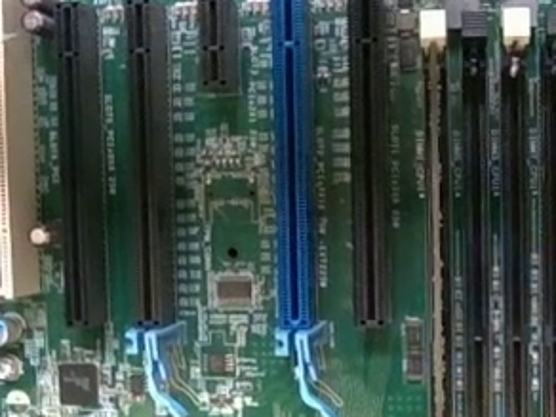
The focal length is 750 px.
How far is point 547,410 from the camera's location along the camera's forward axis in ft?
0.633

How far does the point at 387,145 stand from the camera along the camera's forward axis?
0.667ft

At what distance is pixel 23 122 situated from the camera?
222 mm

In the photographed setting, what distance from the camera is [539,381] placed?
0.194m

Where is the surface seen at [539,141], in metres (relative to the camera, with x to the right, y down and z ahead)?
(0.070, -0.018, 0.194)

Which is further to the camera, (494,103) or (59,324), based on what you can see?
(59,324)

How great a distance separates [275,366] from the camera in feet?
0.698

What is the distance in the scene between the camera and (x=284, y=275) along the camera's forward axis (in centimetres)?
20.4

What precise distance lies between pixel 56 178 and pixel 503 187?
0.127m

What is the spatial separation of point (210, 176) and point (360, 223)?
46 millimetres

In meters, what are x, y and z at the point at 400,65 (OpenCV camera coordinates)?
(0.034, -0.039, 0.203)

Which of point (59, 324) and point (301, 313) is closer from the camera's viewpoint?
point (301, 313)

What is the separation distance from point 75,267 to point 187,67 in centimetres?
6.4

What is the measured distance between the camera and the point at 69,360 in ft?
0.744

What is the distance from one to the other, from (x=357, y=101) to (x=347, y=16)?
0.074 feet

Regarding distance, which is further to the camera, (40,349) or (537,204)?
(40,349)

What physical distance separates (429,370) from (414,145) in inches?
2.44

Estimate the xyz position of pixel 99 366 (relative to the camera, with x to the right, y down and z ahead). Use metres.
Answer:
(-0.051, 0.046, 0.224)

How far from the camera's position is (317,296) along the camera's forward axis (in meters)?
0.210

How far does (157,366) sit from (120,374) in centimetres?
2.2

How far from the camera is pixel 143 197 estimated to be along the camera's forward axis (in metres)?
0.212
